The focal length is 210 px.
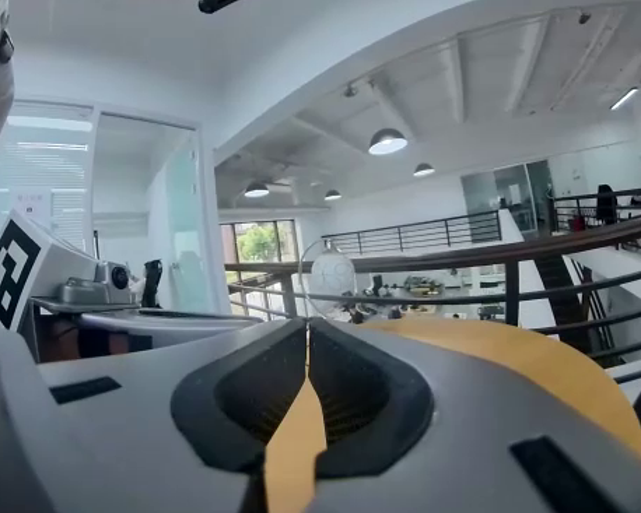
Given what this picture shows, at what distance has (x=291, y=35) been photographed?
43.69 inches

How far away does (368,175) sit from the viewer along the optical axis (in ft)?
16.775

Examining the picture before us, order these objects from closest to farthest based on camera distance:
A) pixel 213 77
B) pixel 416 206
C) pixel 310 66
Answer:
pixel 310 66 < pixel 213 77 < pixel 416 206

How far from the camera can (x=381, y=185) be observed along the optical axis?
5.083 metres

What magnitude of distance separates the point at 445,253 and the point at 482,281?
556.2 cm

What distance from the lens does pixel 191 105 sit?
1.516m

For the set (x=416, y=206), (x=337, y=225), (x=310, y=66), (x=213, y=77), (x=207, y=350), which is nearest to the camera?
(x=207, y=350)

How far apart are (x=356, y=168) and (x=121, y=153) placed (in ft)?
16.037

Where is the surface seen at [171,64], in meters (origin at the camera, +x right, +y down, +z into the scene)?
(-1.480, -1.836, 1.268)

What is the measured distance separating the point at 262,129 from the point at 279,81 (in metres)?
0.448

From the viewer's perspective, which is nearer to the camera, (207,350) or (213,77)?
(207,350)

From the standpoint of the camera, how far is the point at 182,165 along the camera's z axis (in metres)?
1.813

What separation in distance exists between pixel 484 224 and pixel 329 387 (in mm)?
6241

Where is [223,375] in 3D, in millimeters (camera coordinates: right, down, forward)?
(-29, 38, 60)

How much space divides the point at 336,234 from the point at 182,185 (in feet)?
15.318

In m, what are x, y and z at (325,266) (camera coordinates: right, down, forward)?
(0.014, 0.029, 0.625)

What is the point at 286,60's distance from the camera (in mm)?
1181

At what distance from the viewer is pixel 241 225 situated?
17.117 ft

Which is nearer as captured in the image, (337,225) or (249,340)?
(249,340)

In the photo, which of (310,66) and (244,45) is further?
(244,45)

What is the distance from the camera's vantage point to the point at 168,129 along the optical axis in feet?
4.794

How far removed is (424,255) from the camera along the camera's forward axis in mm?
1010

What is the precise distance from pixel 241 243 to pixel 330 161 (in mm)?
3133
